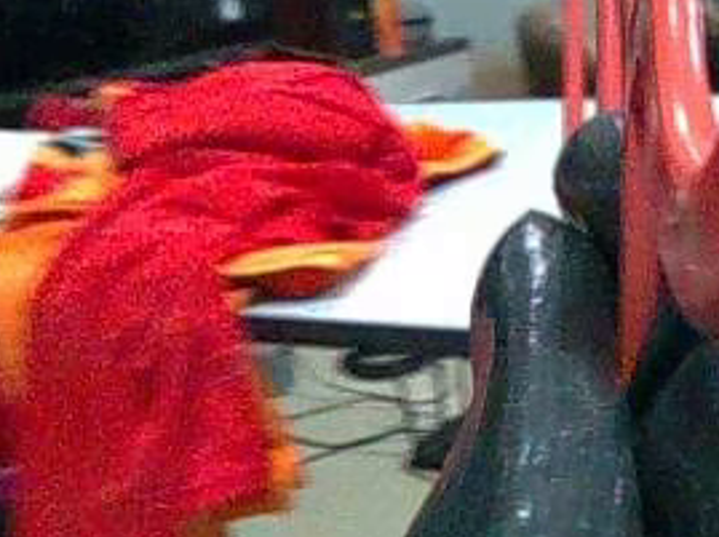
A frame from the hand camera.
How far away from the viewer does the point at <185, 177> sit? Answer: 73.4 cm
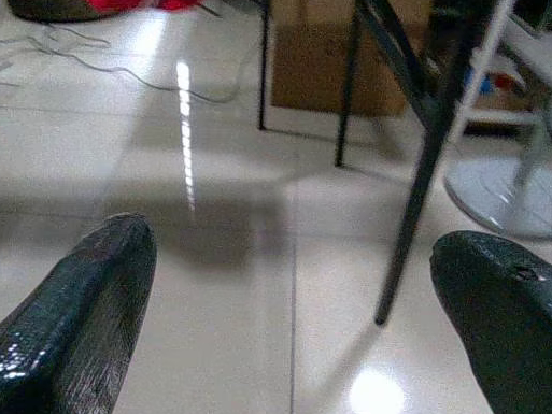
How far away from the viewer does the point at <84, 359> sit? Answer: 6.4 cm
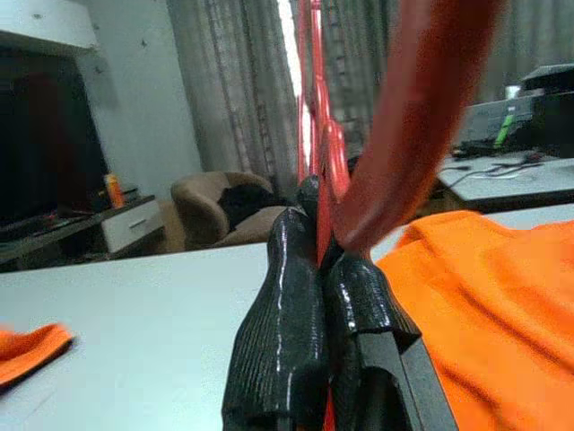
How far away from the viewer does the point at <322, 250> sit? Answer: 7.8 cm
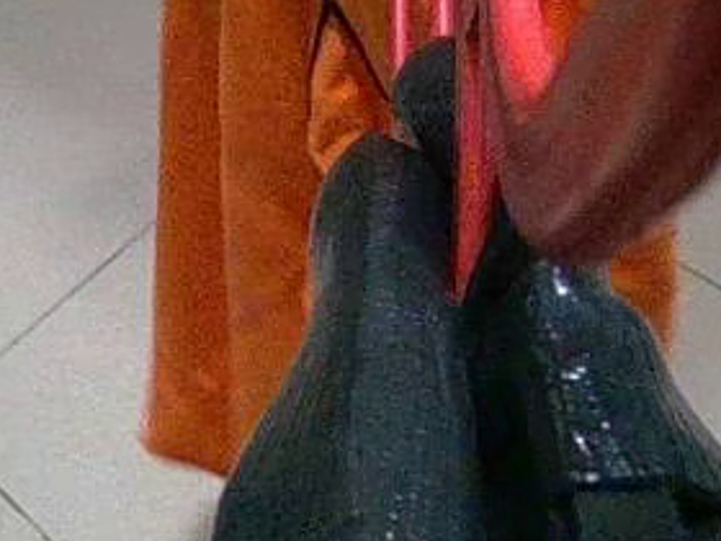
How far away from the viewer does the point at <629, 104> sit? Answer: 6.4 cm
